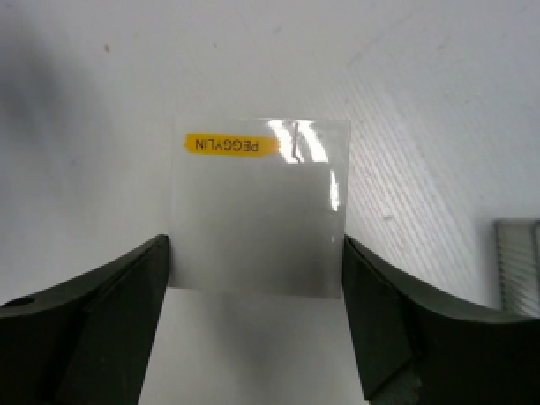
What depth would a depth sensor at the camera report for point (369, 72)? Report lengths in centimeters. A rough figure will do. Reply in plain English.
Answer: From where the picture was taken, point (369, 72) is about 24 cm away.
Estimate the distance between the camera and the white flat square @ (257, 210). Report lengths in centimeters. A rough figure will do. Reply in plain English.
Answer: The white flat square @ (257, 210) has a depth from the camera of 14 cm.
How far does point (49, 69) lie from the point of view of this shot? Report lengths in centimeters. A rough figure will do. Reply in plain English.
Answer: From the lens, point (49, 69) is about 31 cm away.
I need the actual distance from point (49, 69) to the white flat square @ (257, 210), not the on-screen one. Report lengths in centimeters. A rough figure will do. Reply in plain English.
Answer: The distance separating point (49, 69) and the white flat square @ (257, 210) is roughly 29 cm.
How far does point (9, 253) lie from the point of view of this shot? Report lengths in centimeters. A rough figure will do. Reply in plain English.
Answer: In this image, the depth of point (9, 253) is roughly 31 cm.
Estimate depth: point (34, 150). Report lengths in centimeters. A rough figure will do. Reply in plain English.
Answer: The camera is separated from point (34, 150) by 31 cm.
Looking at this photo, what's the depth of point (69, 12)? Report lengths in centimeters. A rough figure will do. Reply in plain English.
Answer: From the lens, point (69, 12) is about 30 cm away.
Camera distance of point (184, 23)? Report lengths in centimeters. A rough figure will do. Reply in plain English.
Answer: Relative to the camera, point (184, 23) sits at a depth of 28 cm.
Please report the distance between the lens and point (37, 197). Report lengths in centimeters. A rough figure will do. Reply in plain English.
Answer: Along the camera's viewing axis, point (37, 197) is 30 cm out.
